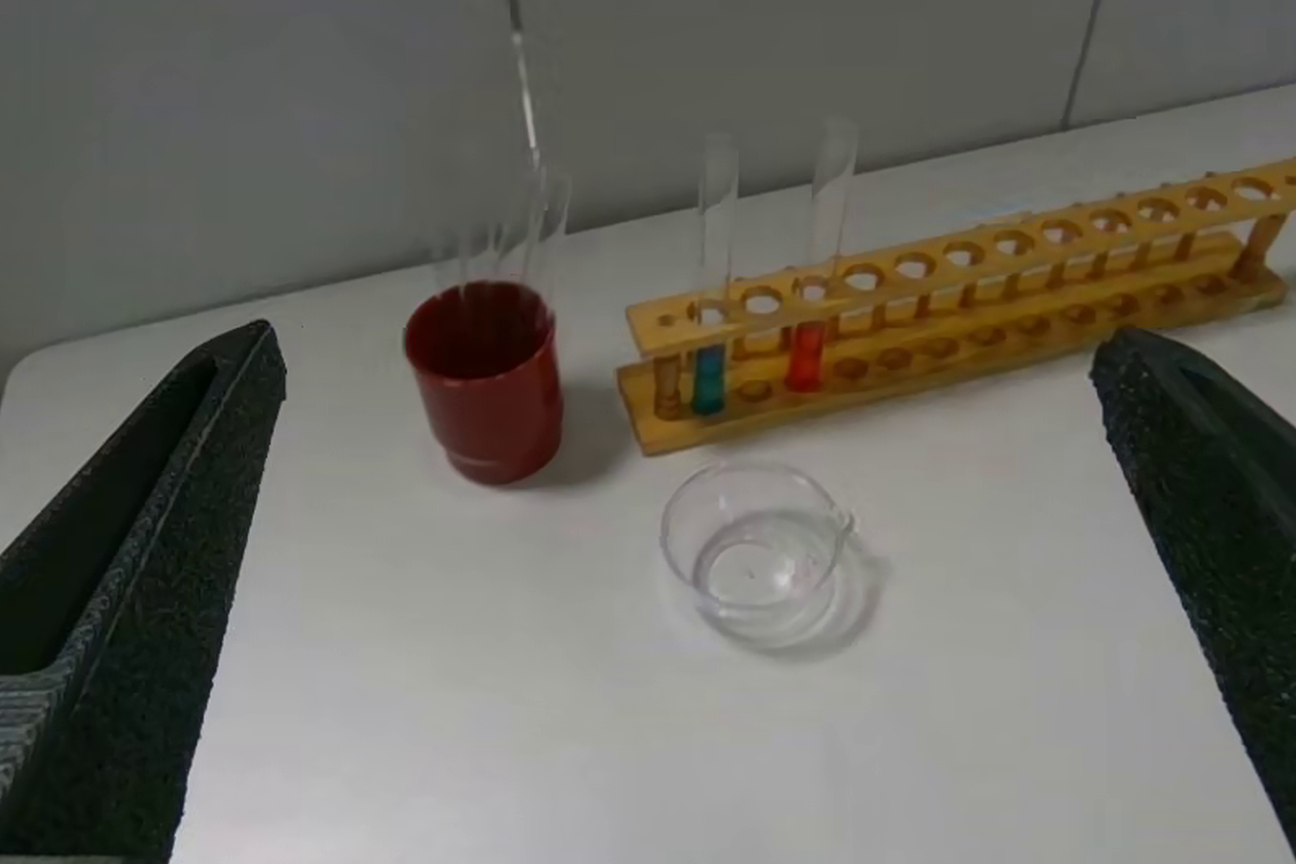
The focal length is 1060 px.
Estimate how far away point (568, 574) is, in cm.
54.6
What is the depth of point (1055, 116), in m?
0.789
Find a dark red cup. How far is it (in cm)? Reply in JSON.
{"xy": [480, 330], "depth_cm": 59.0}
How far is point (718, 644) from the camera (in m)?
0.511
